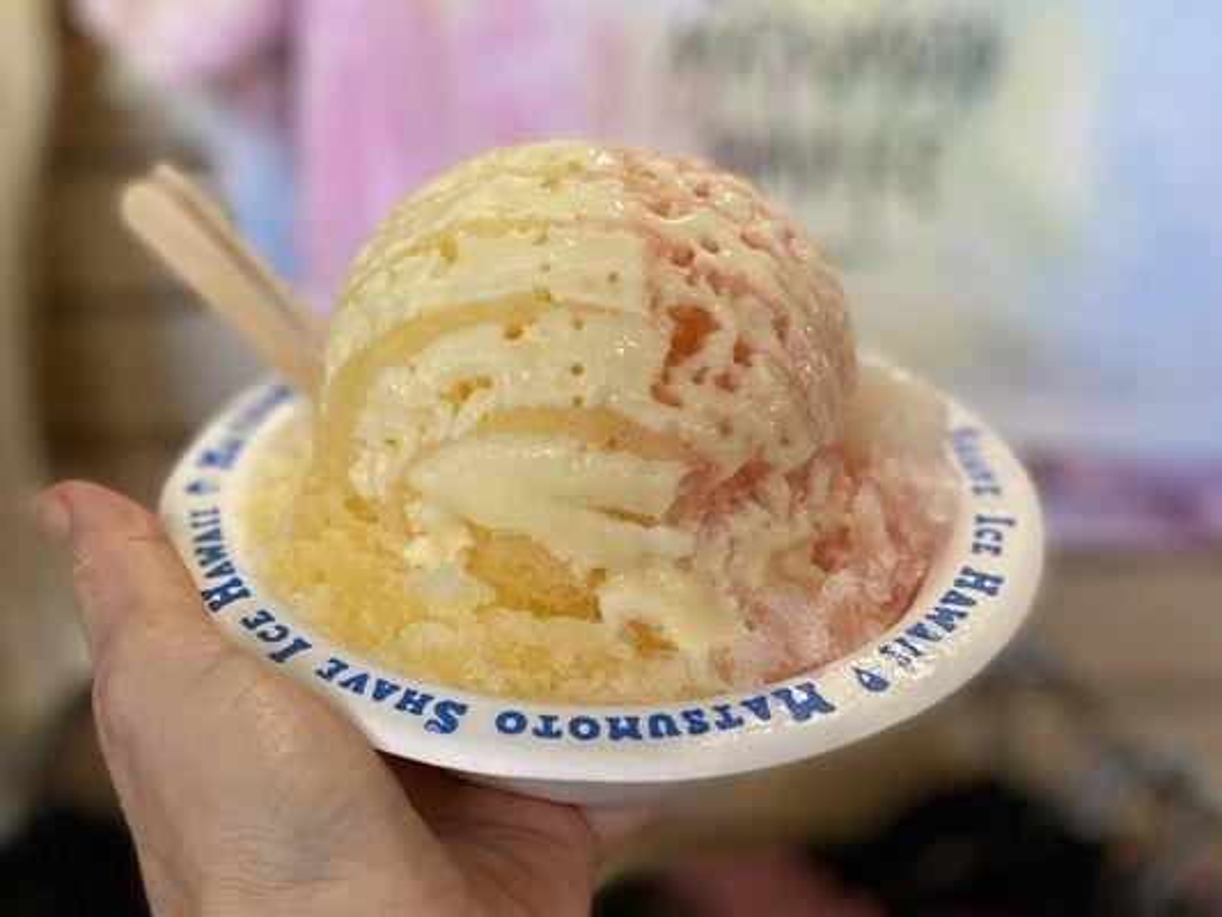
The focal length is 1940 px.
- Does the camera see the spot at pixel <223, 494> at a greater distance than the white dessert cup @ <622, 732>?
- Yes
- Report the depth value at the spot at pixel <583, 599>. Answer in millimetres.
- 358 millimeters
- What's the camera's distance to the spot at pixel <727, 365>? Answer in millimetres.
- 358 millimeters
